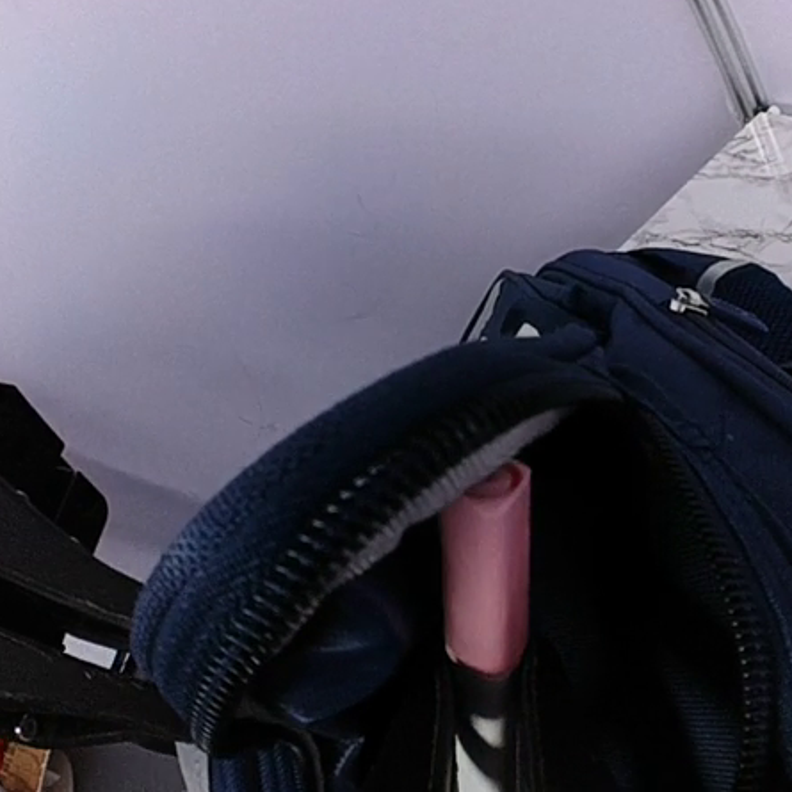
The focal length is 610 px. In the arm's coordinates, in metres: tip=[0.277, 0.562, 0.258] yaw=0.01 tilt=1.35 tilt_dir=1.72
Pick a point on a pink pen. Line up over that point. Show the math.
Pink pen: at (488, 568)
Where the gripper would land: (479, 671)
Error right in the image: about 0.017 m
Error up in the image: about 0.002 m
Image right, in the arm's axes = (cos(yaw), sin(yaw)) = (cos(0.01), sin(0.01)) = (1.000, 0.010)
Image up, in the arm's axes = (-sin(yaw), cos(yaw)) = (-0.010, 1.000)
Move = error right * image right + error up * image up = 0.017 * (1.000, 0.010) + 0.002 * (-0.010, 1.000) = (0.017, 0.002) m
Goal = tip + move = (0.277, 0.562) + (0.017, 0.002) = (0.294, 0.564) m
Distance to move = sqrt(0.017^2 + 0.002^2) = 0.017 m
Lined up before the move (within 0.02 m)? 0.017 < 0.02, so yes
